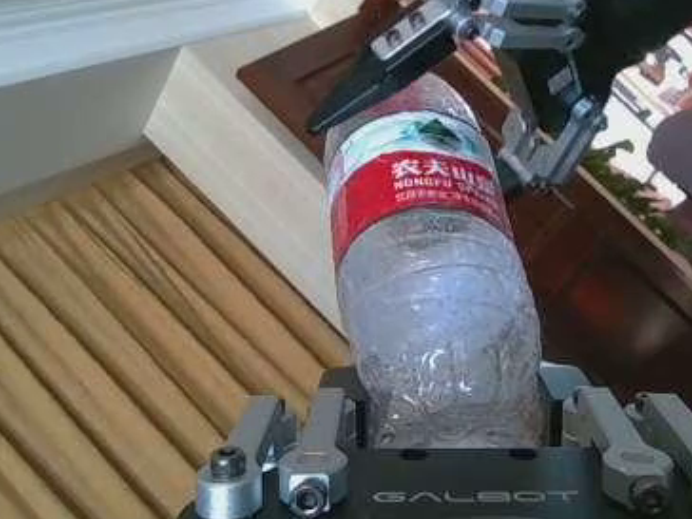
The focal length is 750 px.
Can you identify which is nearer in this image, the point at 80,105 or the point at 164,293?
the point at 80,105

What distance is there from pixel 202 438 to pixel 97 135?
1096 millimetres

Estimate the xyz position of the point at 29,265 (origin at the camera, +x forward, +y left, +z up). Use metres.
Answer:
(2.739, 1.107, -0.015)

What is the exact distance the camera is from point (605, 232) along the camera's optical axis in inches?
103.12

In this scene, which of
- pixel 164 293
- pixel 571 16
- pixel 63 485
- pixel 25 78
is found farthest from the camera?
pixel 164 293

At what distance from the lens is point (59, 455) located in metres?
2.401

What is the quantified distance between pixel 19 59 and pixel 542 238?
1.670 m

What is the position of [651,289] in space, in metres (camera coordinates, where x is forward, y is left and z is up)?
(2.564, -1.076, -0.108)

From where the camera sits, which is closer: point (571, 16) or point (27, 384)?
point (571, 16)

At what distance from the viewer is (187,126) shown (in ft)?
8.681

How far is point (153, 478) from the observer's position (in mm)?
2487

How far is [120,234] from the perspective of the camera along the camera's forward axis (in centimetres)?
300.9

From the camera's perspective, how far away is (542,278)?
2367 millimetres

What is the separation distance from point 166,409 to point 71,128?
3.241 feet

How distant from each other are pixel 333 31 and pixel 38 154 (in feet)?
3.463

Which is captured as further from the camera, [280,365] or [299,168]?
[280,365]

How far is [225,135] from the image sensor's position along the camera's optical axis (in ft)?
8.387

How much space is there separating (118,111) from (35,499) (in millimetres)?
1236

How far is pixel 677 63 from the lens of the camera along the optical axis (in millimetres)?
2319

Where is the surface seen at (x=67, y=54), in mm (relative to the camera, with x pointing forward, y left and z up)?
(2184, 795, 592)

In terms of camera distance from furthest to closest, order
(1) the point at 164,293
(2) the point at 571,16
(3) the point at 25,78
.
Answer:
(1) the point at 164,293 > (3) the point at 25,78 > (2) the point at 571,16

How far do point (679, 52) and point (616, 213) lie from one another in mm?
655

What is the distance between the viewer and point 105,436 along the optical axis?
2499 millimetres
